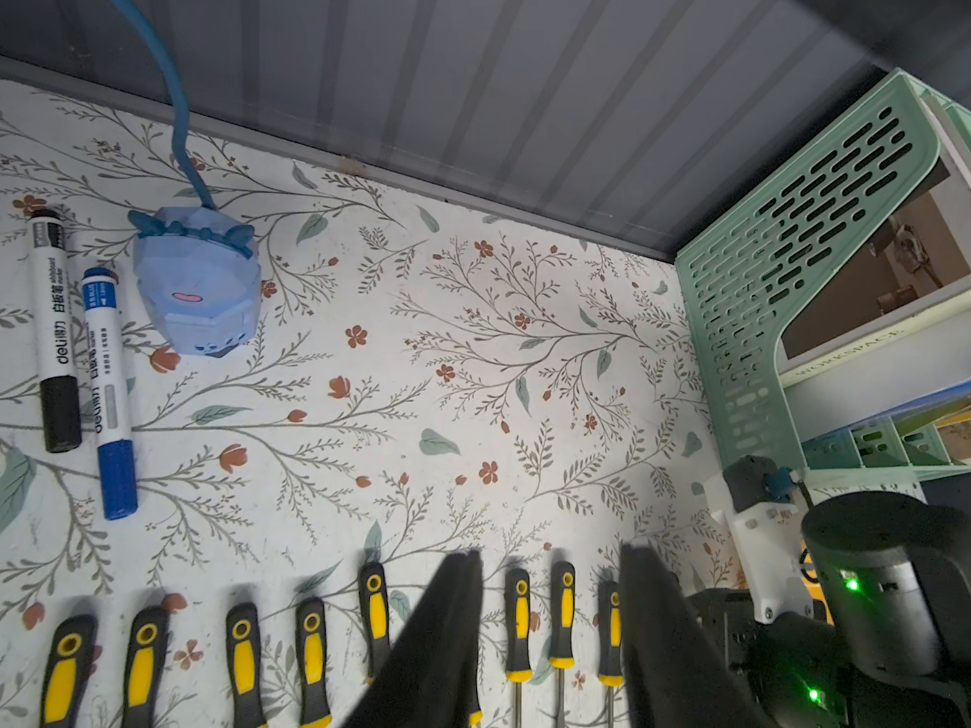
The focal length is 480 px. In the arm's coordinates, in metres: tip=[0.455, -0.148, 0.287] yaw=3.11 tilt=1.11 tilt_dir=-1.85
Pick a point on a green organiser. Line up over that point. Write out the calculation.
Green organiser: pixel (757, 266)
Going straight down, the gripper lands at: (347, 617)
Offset right in the picture ≈ 0.309 m
Offset up in the picture ≈ 0.277 m
Picture right, in the arm's axes = (cos(yaw), sin(yaw)) = (cos(3.11), sin(3.11)) = (-1.000, 0.032)
Picture up, in the arm's axes = (-sin(yaw), cos(yaw)) = (-0.032, -1.000)
Move = offset right × picture right + offset up × picture up = 0.309 × (-1.000, 0.032) + 0.277 × (-0.032, -1.000) = (-0.318, -0.267) m
New position = tip + move = (0.455, -0.148) + (-0.318, -0.267) = (0.137, -0.415) m
Length of the move = √((-0.318)² + (-0.267)²) = 0.415 m
Lined up before moving (within 0.02 m)? 0.415 ≥ 0.02, so no
